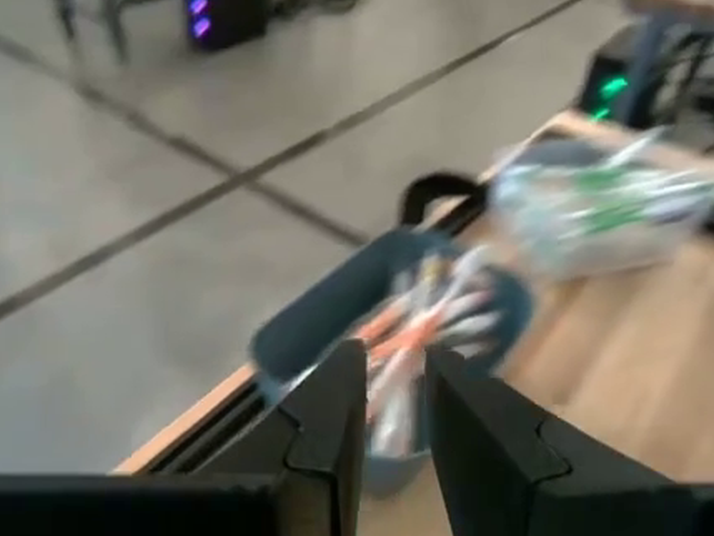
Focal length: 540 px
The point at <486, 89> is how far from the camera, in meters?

Approximately 3.225m.

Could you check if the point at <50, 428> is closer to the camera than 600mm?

no

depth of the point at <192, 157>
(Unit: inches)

The depth is 99.5in.

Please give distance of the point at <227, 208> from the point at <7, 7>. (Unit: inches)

Approximately 129.6in.

